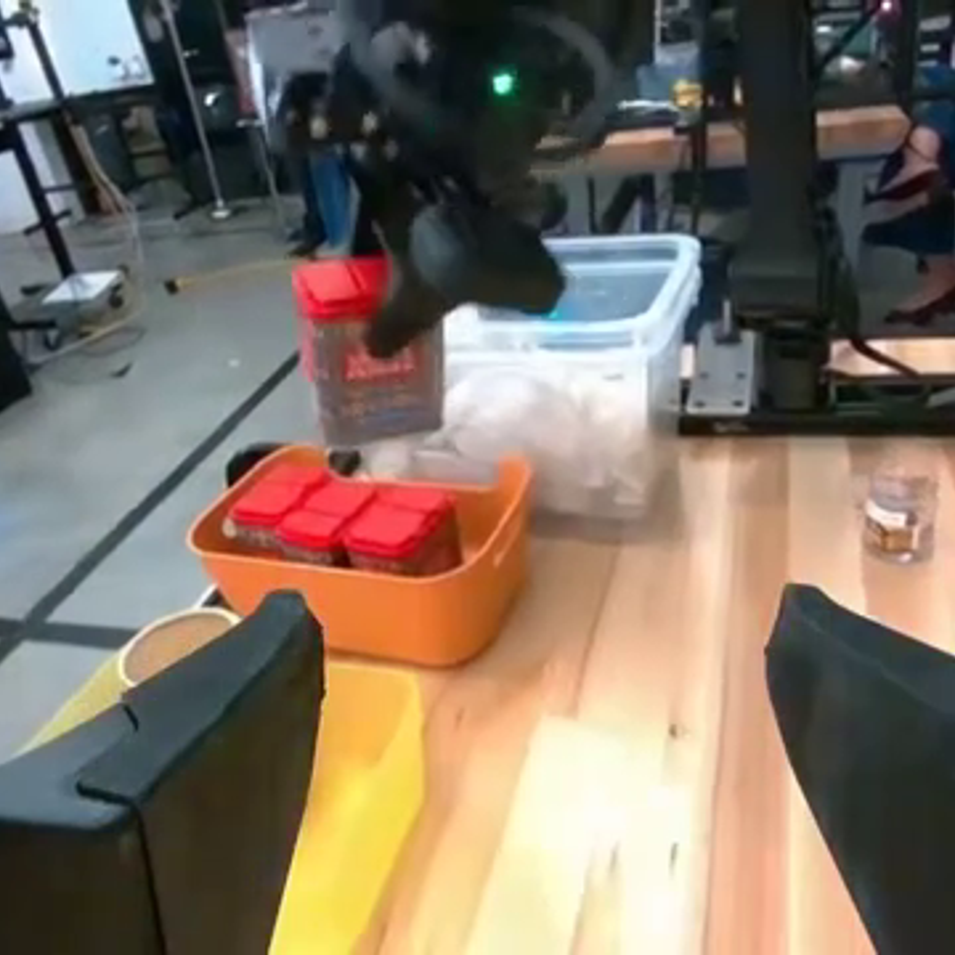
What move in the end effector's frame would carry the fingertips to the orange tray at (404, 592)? 4.6 cm left / 16.9 cm down / 34.5 cm forward
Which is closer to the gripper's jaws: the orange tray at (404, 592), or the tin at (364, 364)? tin
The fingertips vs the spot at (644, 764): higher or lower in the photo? higher
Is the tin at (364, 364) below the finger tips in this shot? no
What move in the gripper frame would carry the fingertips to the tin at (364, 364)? 5.9 cm left / 3.1 cm down / 31.3 cm forward
